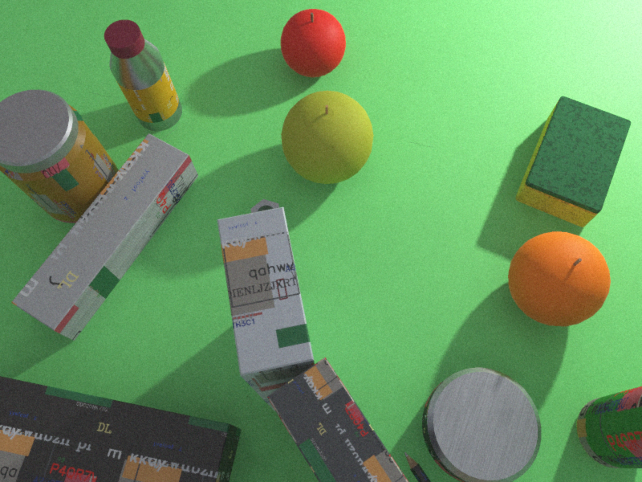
whether the sponge at pixel column 574, row 161 is farther from the viewer than the jar at pixel column 52, row 153
Answer: Yes
The bottle at pixel column 142, row 76 from the jar at pixel column 52, row 153, distance? Give it in millimetres. Digits only.
Answer: 108
what is distance of the bottle at pixel column 142, row 76 to the camera
Give it in millimetres. Digits only.
Answer: 494
i need the depth for the box at pixel column 107, row 238
Give it in millimetres. Digits only.
Answer: 480
depth check: the spot at pixel column 245, row 476 beyond the spot at pixel column 273, row 124?
Answer: No
Tell me the distance from the camera to the spot at pixel column 455, row 357. Give it in millimetres. Digits only.
Answer: 477
